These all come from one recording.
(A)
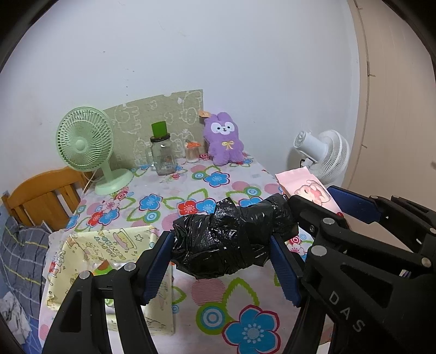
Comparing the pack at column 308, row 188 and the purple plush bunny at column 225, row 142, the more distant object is the purple plush bunny.
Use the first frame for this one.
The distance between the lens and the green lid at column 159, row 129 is 20 in.
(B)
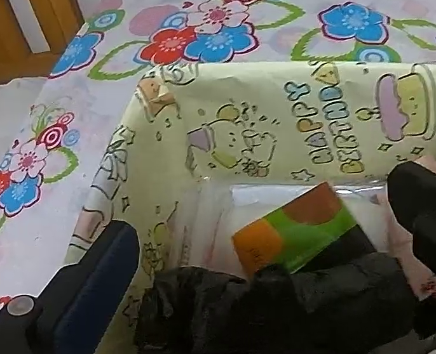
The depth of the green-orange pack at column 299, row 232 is 7 in.
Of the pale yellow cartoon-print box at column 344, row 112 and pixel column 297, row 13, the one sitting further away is pixel column 297, row 13.
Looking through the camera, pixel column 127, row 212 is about 6 in away.
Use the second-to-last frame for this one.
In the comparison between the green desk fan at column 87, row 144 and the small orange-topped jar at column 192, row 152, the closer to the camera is the green desk fan.
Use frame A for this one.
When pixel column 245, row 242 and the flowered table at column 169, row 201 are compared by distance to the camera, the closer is pixel column 245, row 242.
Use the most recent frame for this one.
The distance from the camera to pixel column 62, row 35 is 28 in.
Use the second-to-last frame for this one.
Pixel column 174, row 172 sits 23 in from the camera.
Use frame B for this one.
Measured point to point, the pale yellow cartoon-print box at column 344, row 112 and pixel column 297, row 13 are 9 in apart.
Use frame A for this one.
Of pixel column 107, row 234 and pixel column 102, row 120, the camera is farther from pixel column 102, row 120.
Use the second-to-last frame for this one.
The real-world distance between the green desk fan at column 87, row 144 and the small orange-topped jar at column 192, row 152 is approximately 15 in.
